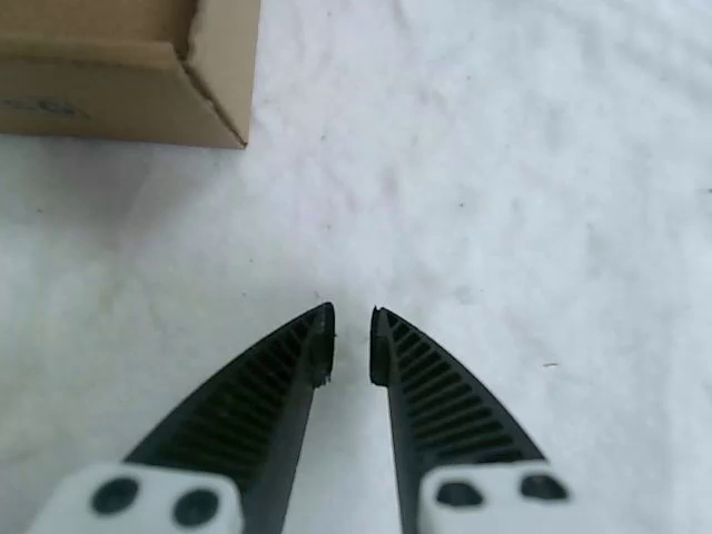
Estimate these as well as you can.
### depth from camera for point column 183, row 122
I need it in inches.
5.7 inches

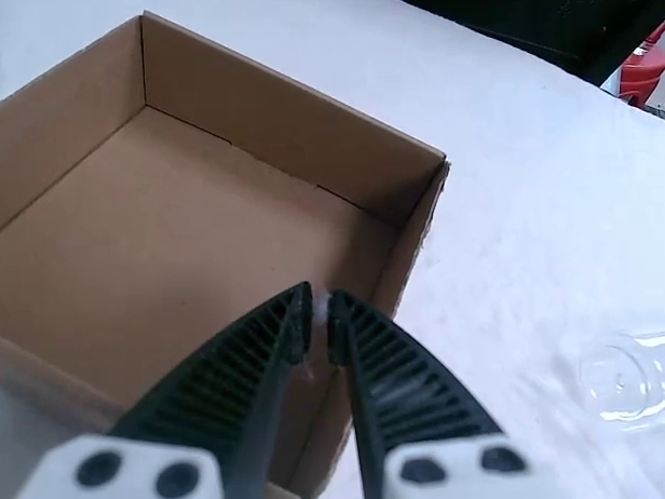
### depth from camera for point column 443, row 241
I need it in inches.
10.7 inches

